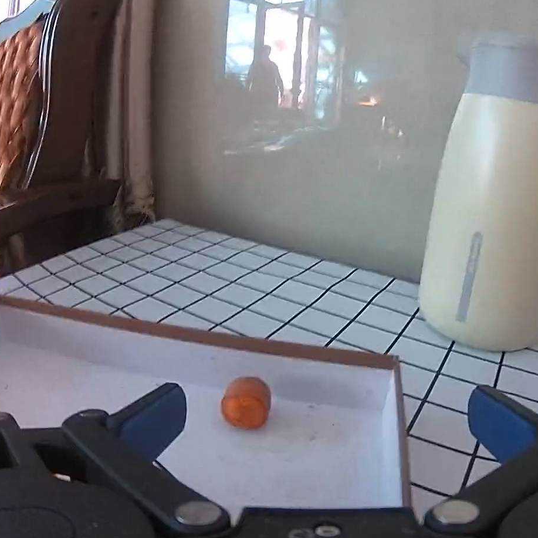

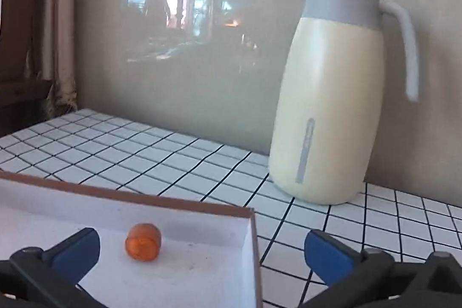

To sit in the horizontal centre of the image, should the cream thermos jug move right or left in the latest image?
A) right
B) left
B
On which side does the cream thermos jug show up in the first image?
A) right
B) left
A
